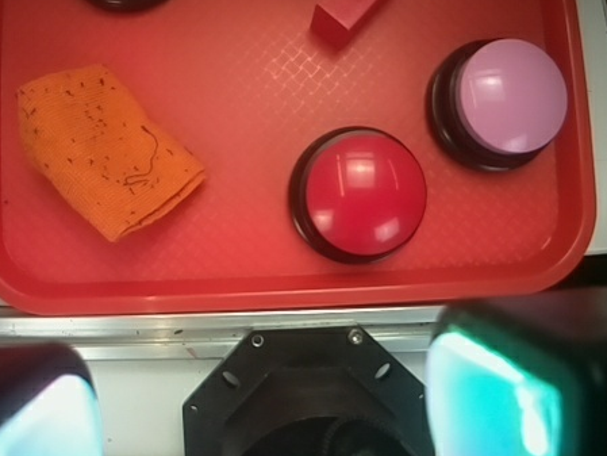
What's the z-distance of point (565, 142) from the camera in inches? around 11.6 inches
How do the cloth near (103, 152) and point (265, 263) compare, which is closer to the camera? the cloth near (103, 152)
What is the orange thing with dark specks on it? A folded cloth
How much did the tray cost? I can't tell the tray's price from the photo.
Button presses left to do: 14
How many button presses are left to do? There are 14 button presses left to do.
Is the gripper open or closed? The gripper looks open, with its two fingers wide apart.
